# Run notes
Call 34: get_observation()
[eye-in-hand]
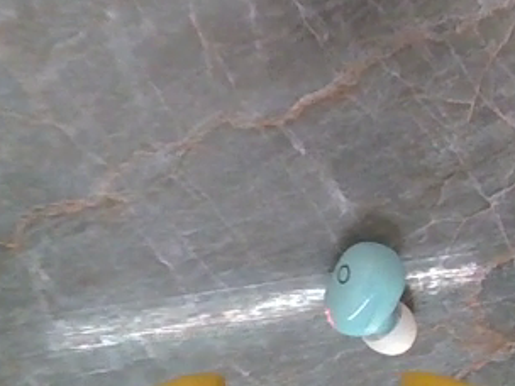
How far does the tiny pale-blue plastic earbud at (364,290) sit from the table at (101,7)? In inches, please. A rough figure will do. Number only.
3
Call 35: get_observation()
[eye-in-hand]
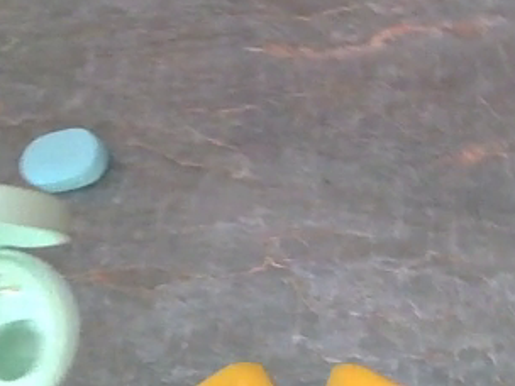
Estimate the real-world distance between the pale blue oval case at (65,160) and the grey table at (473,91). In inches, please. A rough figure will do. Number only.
12
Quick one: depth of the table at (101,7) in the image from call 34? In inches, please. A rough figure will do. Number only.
6
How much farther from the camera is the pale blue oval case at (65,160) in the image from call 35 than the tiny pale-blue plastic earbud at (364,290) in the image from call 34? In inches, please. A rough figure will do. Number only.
13
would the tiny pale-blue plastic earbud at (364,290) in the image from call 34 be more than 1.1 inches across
No.
